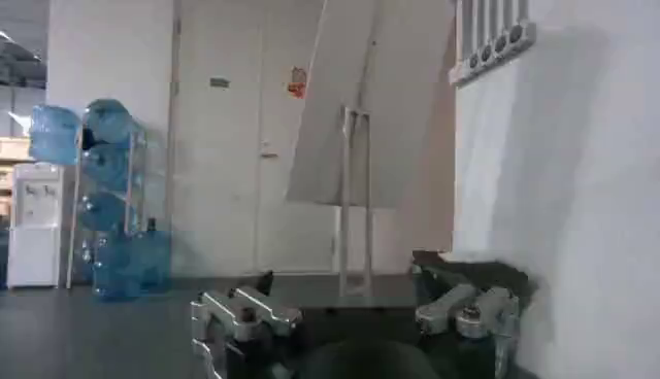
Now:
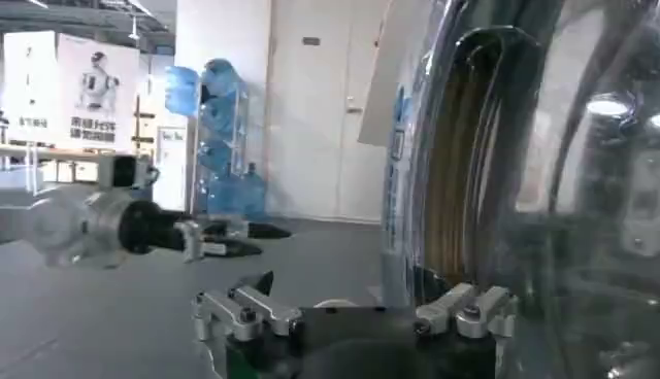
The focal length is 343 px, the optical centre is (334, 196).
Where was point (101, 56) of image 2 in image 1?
out of view
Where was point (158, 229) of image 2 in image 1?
out of view
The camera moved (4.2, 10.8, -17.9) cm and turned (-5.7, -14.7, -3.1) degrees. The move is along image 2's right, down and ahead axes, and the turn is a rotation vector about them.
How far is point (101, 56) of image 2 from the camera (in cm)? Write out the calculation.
Same point in image 1: out of view, so can't triangulate
Estimated depth: about 189.2 cm
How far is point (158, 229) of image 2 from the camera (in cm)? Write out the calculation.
Same point in image 1: out of view, so can't triangulate
Estimated depth: about 39.7 cm
